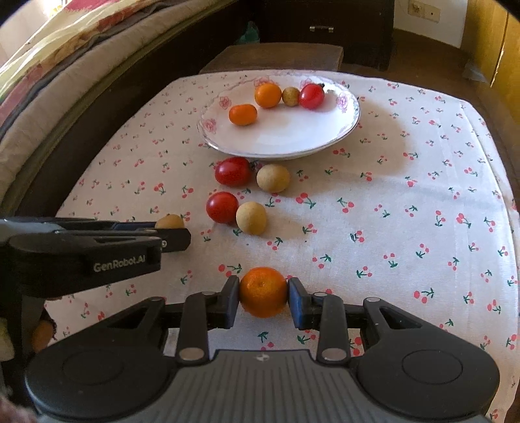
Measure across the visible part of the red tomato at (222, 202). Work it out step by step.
Real span ≈ 2.8 cm
Edges: (217, 222), (225, 192)
Span in the image = √((225 - 217)² + (222 - 192)²) = 31 px
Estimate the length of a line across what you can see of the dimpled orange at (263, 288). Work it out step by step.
Real span ≈ 3.0 cm
Edges: (263, 267), (263, 317)
Span in the image = 317 - 267 = 50 px
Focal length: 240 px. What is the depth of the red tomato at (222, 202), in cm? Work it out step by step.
Distance = focal length · real span / span in the image = 240 · 2.8 / 31 = 21.7 cm
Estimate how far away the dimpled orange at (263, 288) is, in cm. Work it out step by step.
Distance = focal length · real span / span in the image = 240 · 3.0 / 50 = 14.4 cm
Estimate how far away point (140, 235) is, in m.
0.135
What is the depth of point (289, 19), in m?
0.687
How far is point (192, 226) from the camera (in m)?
0.225
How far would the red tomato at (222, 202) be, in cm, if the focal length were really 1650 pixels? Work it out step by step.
Distance = focal length · real span / span in the image = 1650 · 2.8 / 31 = 149.0 cm
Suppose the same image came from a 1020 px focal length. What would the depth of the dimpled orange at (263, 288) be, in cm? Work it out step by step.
Distance = focal length · real span / span in the image = 1020 · 3.0 / 50 = 61.2 cm
